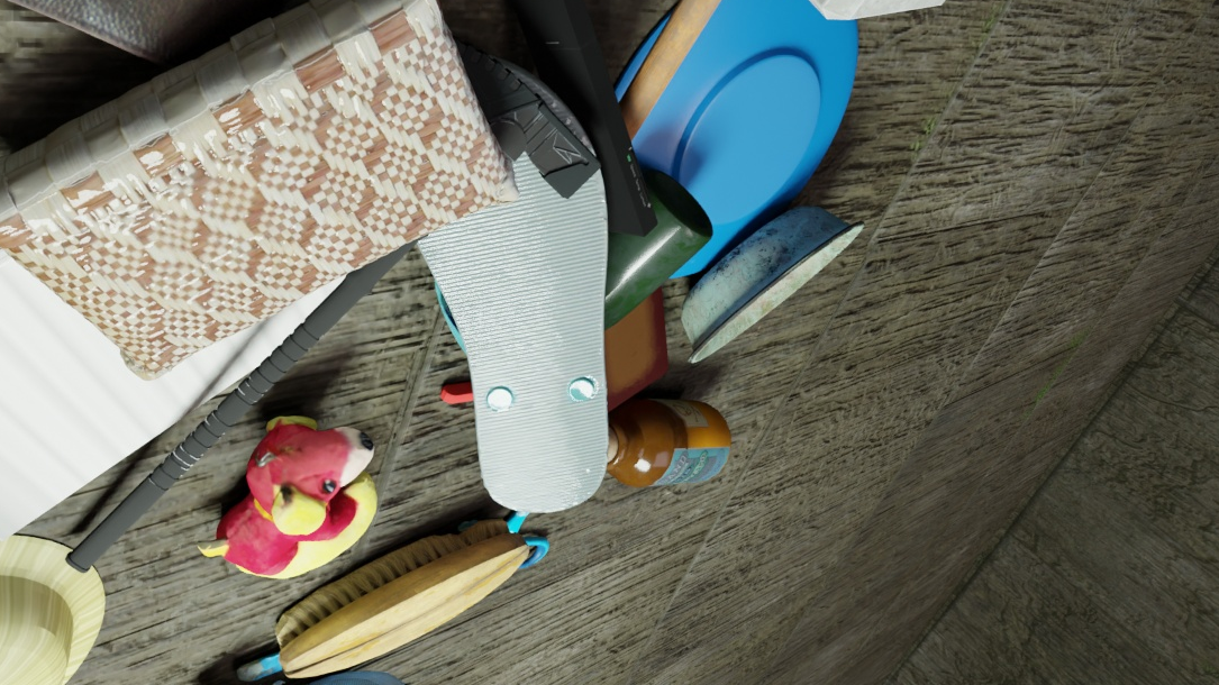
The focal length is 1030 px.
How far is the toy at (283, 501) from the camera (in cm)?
57.6
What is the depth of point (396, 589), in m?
0.70
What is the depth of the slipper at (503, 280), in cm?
54.3
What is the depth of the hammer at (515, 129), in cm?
48.7
